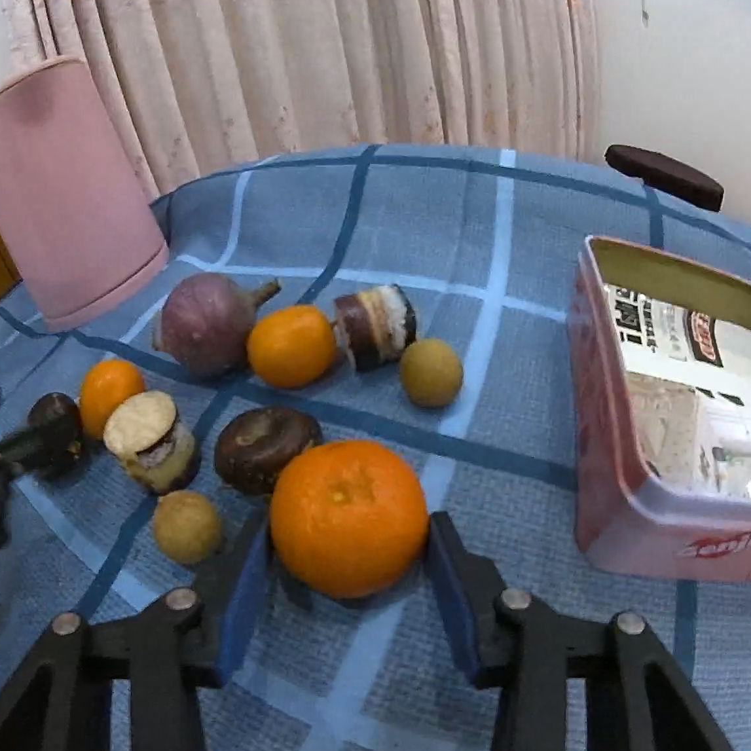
Compared with the pink tin located at (636, 524), the pink cylinder is, in distance from the camera, farther.
In image terms, the vertical direction the pink cylinder must move to reach the pink tin located at (636, 524) is down.
To reach the orange located at (348, 507), the pink cylinder would have to move horizontally in the image, toward the right.
Moving the pink cylinder over to the pink tin located at (636, 524) requires a horizontal shift in the frame to the right.
Vertical direction in the photo, the orange located at (348, 507) to the pink cylinder: up.
